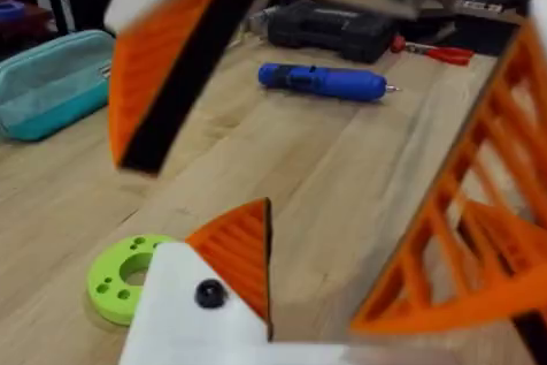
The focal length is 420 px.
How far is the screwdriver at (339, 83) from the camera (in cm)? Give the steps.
Real size: about 20.9 cm
Endpoints: (257, 74), (387, 89)
Apparent size = sqrt((387 - 257)^2 + (89 - 74)^2) = 131 px
Depth = focal length * real size / apparent size = 420 * 20.9 / 131 = 67.0 cm
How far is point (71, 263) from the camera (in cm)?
38.6
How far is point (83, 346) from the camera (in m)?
0.32
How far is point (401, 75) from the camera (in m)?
0.77
